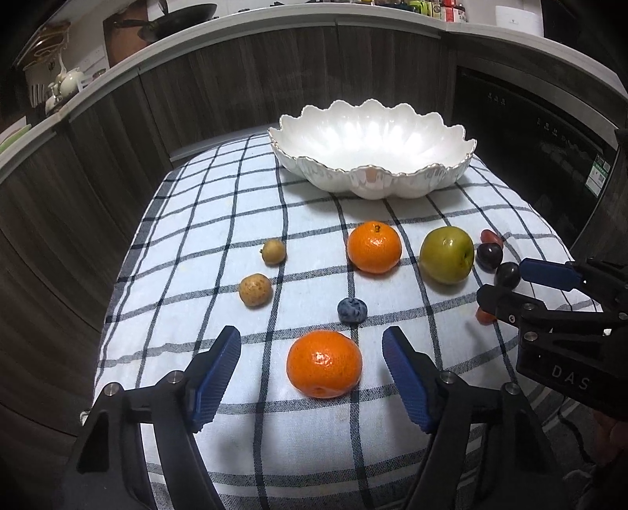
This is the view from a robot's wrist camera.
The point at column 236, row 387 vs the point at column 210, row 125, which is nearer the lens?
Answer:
point at column 236, row 387
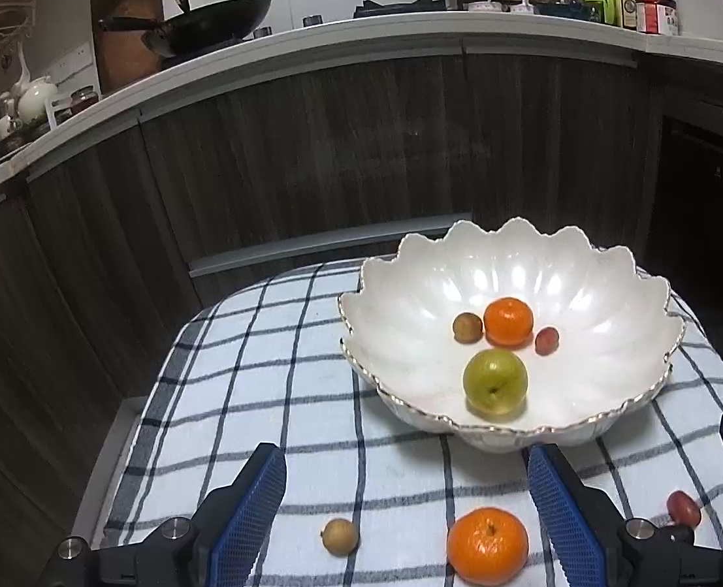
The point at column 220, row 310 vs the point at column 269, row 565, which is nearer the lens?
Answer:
point at column 269, row 565
